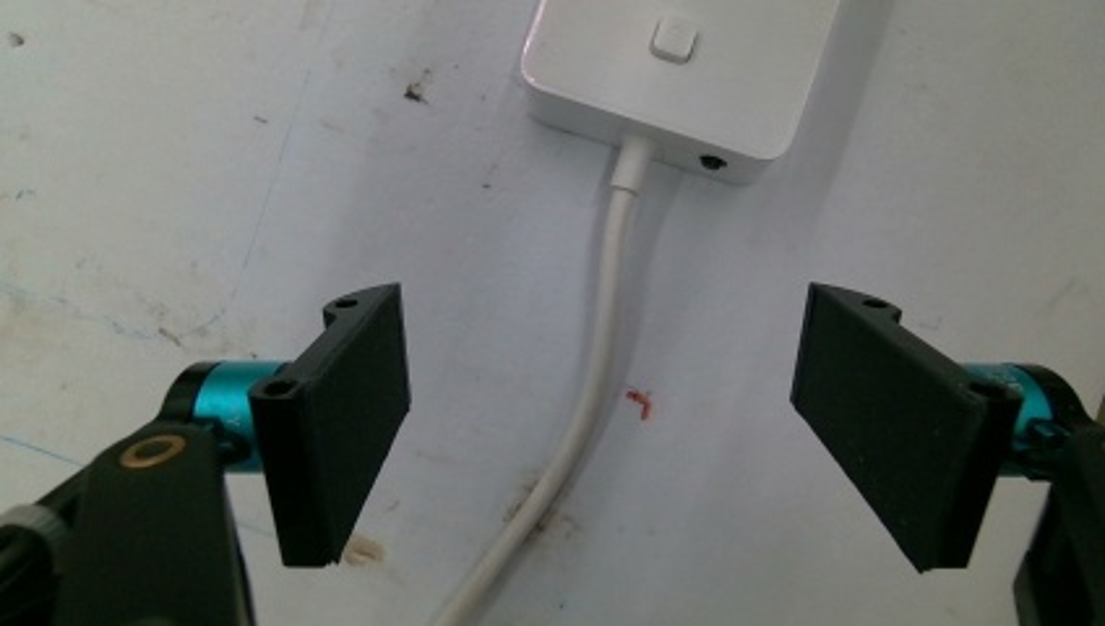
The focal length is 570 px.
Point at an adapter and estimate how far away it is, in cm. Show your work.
Pixel: (689, 71)
Edge pixels: (530, 91), (809, 91)
Size in pixels = 809 - 530 = 279 px
Real size: about 8.3 cm
Distance = focal length * real size / size in pixels = 570 * 8.3 / 279 = 17.0 cm
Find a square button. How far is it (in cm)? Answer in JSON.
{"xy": [676, 32], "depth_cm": 16.9}
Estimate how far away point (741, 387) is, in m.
0.196
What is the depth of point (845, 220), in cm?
19.4
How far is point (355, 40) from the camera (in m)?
0.205
